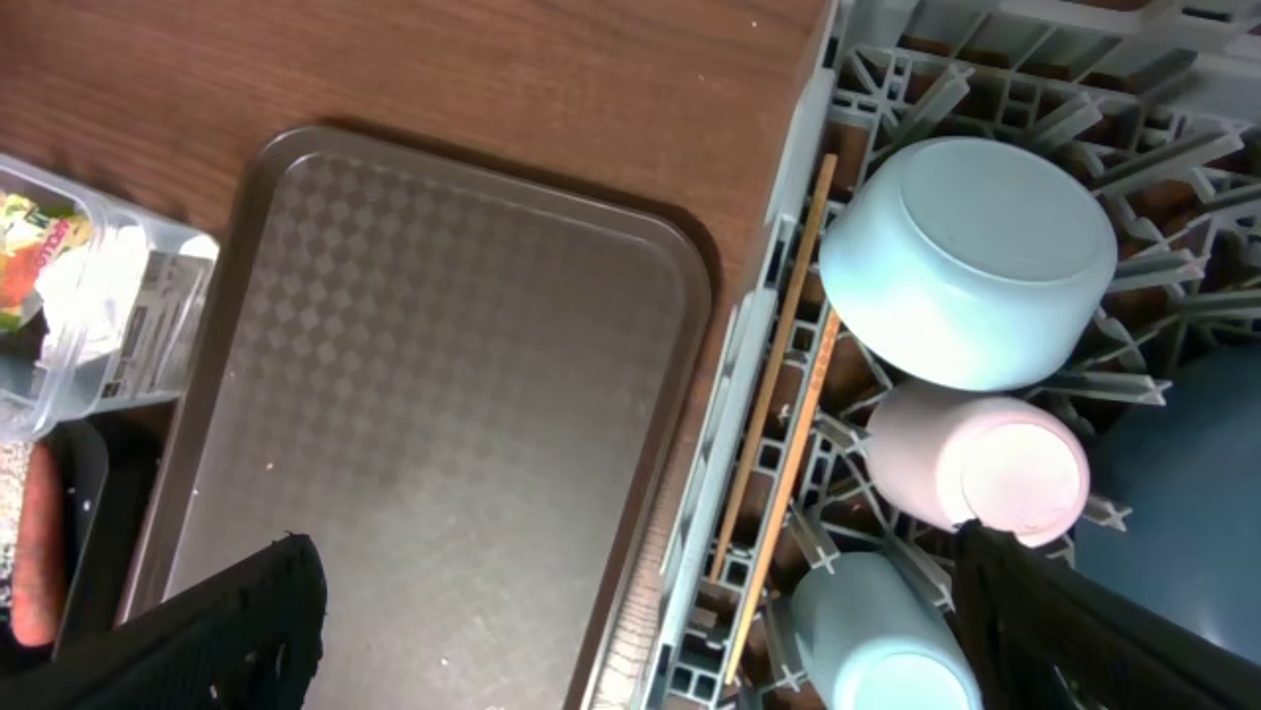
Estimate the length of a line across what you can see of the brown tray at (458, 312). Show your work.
True size ≈ 29.9 cm
Opposite edges: (192, 380), (647, 509)
Size in pixels = √((647 − 192)² + (509 − 380)²) = 473 px
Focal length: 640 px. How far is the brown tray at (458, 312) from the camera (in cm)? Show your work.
Depth = focal length × true size ÷ size in pixels = 640 × 29.9 ÷ 473 = 40.5 cm
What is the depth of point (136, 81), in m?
0.423
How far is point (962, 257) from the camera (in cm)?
24.4
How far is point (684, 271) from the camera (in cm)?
37.1
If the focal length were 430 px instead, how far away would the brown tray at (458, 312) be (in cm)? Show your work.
Depth = focal length × true size ÷ size in pixels = 430 × 29.9 ÷ 473 = 27.2 cm
